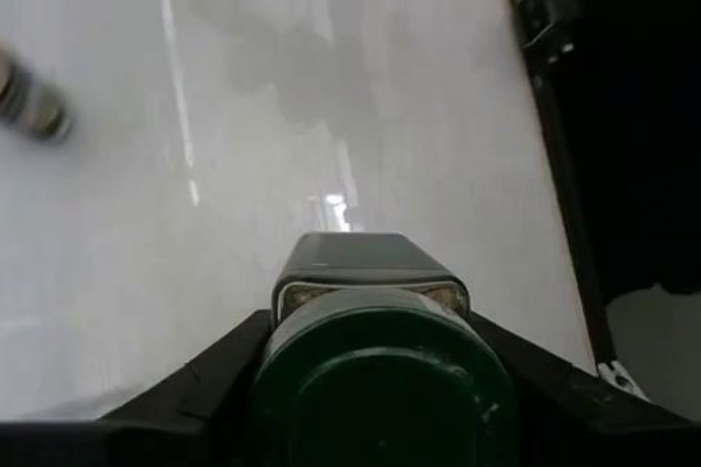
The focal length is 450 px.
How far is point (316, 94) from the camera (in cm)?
39.3
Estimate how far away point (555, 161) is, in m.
0.400
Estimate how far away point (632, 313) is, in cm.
42.6
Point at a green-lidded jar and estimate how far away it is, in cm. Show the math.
Location: (385, 399)
Opposite edges: (253, 391), (512, 391)
Apparent span = 512 - 253 = 259 px
Real span ≈ 4.2 cm
Distance = focal length × real span / apparent span = 450 × 4.2 / 259 = 7.3 cm
